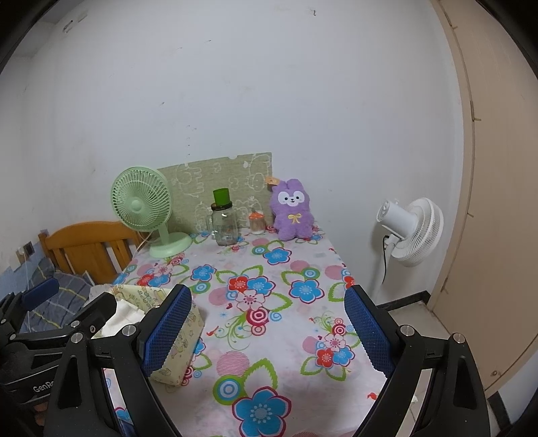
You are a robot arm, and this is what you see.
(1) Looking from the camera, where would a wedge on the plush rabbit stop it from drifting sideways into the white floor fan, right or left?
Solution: right
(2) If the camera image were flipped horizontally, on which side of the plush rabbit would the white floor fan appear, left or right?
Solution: left
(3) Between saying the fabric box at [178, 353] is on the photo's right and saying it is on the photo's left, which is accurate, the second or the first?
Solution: the second
